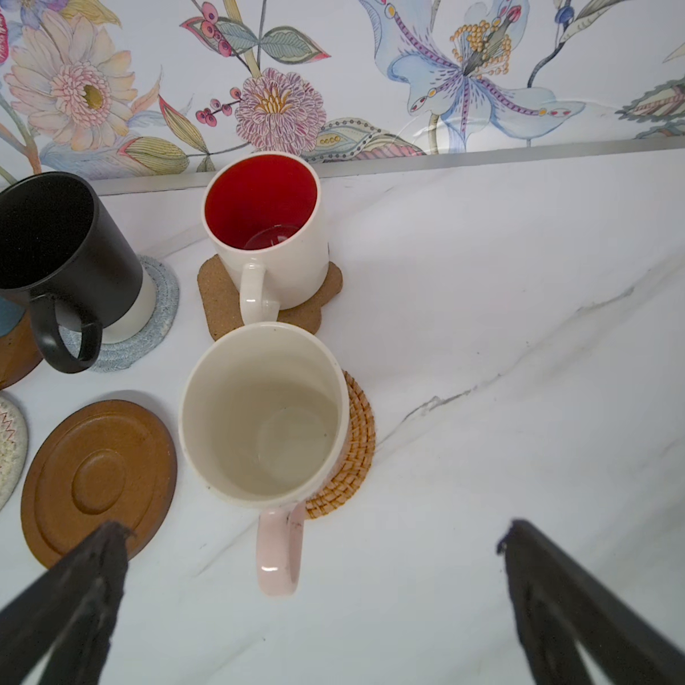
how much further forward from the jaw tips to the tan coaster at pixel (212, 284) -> 0.252 m.
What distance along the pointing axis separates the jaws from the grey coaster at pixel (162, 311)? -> 0.237 m.
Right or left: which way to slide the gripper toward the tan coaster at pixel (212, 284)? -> Left.
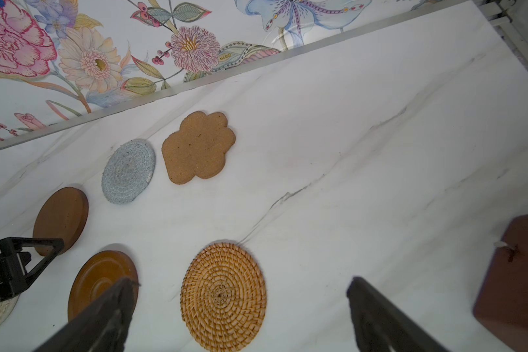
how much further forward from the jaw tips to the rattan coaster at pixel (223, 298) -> 0.104 m.
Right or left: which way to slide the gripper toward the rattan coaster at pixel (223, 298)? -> Left.
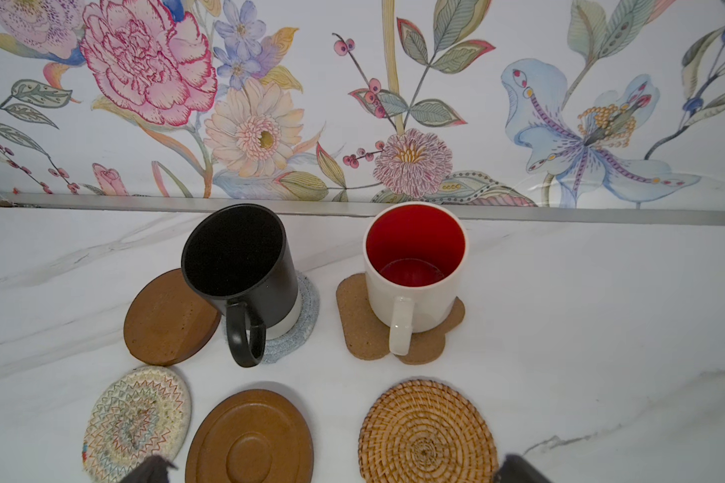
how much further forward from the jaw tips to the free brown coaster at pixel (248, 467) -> 0.125 m.
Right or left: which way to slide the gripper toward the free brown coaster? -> Left.
